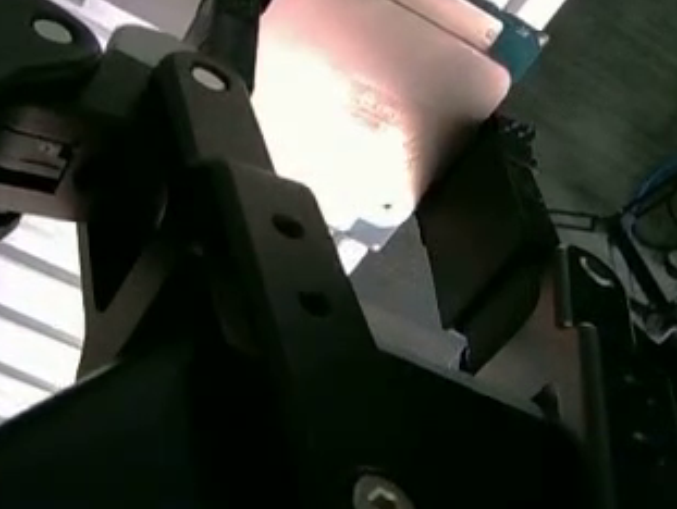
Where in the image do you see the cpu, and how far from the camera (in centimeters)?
(368, 92), 14.1 centimeters

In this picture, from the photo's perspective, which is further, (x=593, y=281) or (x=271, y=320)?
(x=593, y=281)

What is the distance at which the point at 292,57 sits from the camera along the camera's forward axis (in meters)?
0.135

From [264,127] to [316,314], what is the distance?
6.7 centimetres

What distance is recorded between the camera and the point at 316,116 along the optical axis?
14.2 centimetres

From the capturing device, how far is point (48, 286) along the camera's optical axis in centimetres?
47.1

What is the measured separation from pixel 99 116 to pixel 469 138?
6.9 cm

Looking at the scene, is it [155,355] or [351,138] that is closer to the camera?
[155,355]

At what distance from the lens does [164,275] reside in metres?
0.091

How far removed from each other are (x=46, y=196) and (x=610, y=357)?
68 millimetres

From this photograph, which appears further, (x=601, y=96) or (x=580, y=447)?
(x=601, y=96)

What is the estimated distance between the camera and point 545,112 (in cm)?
139.2

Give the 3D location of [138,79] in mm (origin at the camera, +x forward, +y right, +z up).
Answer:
(109, -26, 23)

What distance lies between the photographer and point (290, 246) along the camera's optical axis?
8.4 cm

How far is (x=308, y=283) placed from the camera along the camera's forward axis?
0.081 metres

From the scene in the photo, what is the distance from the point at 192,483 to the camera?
68 mm

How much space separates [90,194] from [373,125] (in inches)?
2.19

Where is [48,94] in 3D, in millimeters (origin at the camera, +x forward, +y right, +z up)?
(98, -34, 19)
